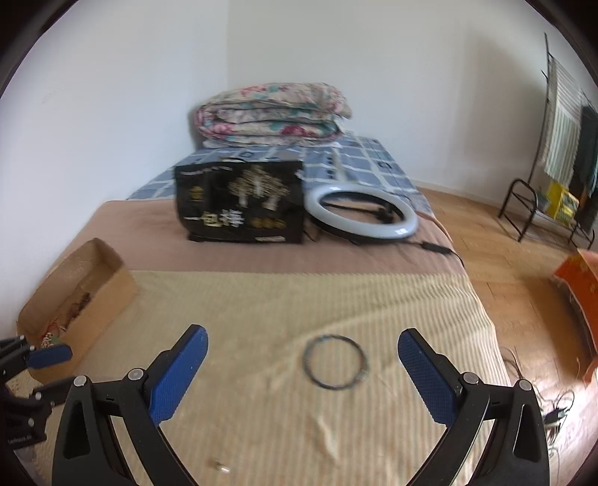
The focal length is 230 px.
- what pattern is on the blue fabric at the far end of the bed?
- white grid-like lines
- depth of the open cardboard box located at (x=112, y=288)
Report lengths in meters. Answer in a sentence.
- I'd estimate 0.251 m.
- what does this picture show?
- a robot gripper's view of a bed in a white-walled room, with a thin dark ring, a black bag, a ring light, a cardboard box and a folded floral quilt on it.
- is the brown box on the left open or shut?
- open
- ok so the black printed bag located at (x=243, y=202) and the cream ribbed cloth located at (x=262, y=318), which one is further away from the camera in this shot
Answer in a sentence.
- The black printed bag is farther.
